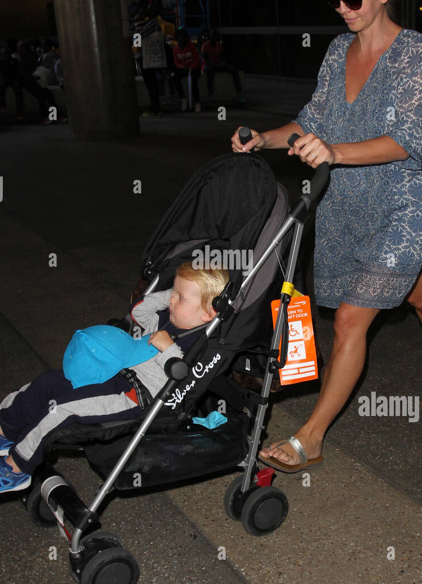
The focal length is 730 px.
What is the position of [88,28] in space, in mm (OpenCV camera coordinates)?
(-2018, -4329, 11979)

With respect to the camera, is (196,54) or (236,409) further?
(196,54)

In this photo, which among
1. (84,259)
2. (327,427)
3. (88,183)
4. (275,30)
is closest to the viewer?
(327,427)

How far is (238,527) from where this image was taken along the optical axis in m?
3.01

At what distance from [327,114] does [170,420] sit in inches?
58.8

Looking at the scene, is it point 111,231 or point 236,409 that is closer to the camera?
point 236,409

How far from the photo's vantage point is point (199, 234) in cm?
304

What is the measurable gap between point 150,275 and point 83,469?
40.1 inches

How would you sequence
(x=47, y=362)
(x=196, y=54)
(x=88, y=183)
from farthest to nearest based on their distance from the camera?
(x=196, y=54)
(x=88, y=183)
(x=47, y=362)

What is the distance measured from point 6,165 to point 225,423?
8.81m

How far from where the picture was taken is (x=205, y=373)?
263 centimetres

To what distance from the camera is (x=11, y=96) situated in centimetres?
1621

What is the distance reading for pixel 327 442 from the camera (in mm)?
3573

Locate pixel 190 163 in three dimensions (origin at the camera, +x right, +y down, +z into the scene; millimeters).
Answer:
(-285, -1755, 9970)

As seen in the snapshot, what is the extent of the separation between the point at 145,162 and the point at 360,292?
7.77 meters

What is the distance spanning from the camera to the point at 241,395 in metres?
2.96

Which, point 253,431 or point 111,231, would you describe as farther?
point 111,231

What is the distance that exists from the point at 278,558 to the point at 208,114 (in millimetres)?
12726

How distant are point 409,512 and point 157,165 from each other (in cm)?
771

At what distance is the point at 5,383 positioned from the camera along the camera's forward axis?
4.30 metres

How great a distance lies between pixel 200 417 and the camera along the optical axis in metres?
3.13

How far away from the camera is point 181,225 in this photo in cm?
306

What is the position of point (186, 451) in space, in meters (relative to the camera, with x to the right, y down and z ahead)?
(-0.09, 0.60, 2.75)
